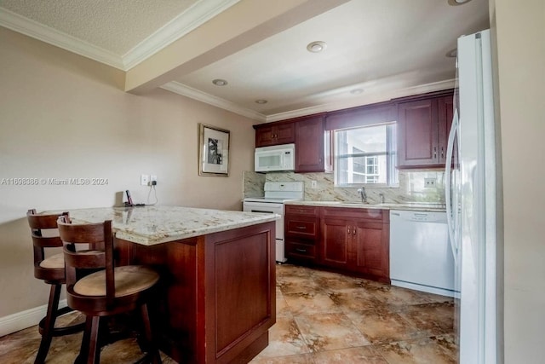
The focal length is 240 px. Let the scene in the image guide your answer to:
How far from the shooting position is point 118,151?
8.08ft

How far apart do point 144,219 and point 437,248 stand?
2.66 m

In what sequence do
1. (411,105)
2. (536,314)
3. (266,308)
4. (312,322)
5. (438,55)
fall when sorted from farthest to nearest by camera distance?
(411,105) > (438,55) > (312,322) > (266,308) > (536,314)

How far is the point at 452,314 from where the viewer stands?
2.08 m

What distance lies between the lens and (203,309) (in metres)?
1.20

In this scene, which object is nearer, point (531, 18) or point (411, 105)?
point (531, 18)

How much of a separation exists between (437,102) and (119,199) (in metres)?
3.59

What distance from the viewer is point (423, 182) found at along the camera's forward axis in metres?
2.99

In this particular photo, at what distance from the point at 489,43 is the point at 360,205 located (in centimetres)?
200

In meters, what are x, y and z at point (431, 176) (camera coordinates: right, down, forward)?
(1.95, -0.07, 2.94)

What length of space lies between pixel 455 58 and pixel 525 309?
7.82 ft

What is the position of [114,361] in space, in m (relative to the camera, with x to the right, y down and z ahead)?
(-0.98, 1.11, 1.49)

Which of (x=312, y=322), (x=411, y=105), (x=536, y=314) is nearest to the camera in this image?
(x=536, y=314)

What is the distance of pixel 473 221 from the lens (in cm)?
110

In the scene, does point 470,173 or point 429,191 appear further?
point 429,191

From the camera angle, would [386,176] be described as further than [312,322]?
Yes

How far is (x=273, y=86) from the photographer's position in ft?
10.0

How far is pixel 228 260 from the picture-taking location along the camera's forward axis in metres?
1.34

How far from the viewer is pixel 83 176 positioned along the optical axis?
87.6 inches

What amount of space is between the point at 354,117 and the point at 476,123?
2283mm

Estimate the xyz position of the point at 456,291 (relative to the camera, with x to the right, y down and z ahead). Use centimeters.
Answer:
(105, 62, 136)

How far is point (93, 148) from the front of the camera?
2.28m

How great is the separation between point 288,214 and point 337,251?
0.82 meters
